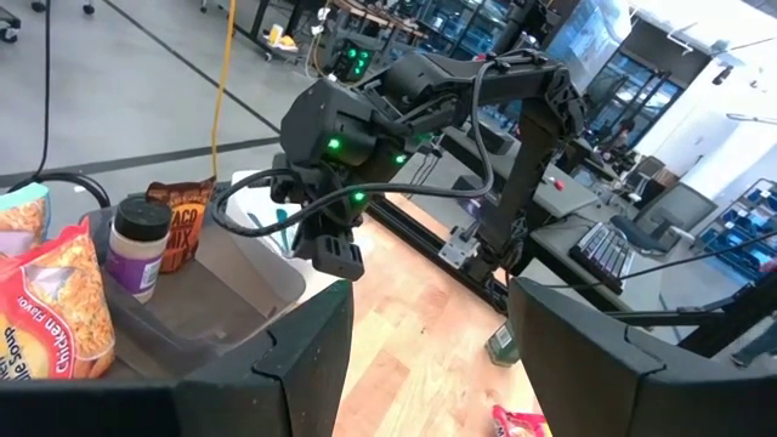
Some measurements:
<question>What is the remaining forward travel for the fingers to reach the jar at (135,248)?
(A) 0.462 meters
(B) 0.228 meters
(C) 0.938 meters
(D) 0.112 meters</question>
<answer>B</answer>
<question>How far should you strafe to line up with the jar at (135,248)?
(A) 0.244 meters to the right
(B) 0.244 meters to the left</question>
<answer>B</answer>
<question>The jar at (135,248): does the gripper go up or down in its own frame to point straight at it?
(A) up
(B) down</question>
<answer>B</answer>
